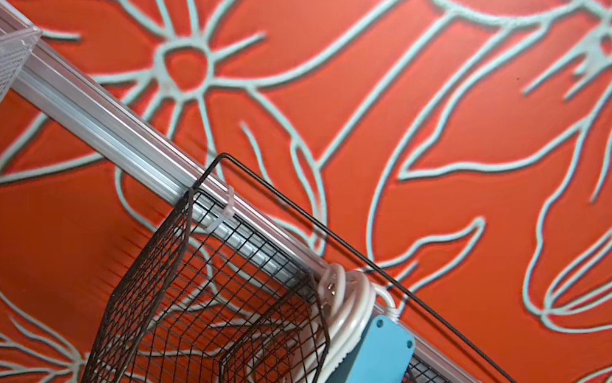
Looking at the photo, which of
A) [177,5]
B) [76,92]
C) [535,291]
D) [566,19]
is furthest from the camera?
[535,291]

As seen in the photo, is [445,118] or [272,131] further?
[445,118]

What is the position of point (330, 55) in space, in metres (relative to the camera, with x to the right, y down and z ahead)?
(0.013, -0.090, 0.316)

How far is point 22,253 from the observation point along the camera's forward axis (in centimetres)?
32.9

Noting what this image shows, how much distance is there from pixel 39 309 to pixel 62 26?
0.250 metres

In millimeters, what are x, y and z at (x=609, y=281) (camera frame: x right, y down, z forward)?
(278, 84, 445)

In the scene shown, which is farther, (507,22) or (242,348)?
(242,348)

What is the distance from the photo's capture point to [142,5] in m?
0.278

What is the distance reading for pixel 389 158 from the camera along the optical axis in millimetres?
356

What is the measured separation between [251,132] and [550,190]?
256 millimetres

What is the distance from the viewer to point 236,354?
41.1 centimetres

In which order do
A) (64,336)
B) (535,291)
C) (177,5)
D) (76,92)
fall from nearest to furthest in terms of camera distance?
(76,92) → (177,5) → (64,336) → (535,291)

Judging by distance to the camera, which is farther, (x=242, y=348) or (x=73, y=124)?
(x=242, y=348)

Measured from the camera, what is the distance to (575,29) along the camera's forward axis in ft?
1.123

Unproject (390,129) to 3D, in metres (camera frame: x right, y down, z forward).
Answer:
(0.061, -0.043, 0.346)

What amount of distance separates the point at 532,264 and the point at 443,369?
0.123m

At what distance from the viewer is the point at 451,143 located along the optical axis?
0.361 meters

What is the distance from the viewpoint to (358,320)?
29.2 centimetres

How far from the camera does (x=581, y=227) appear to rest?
414mm

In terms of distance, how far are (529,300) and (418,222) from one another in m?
0.149

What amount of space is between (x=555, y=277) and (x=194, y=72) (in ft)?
1.226

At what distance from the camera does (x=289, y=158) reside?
1.117 feet

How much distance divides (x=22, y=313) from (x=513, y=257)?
47.1 cm
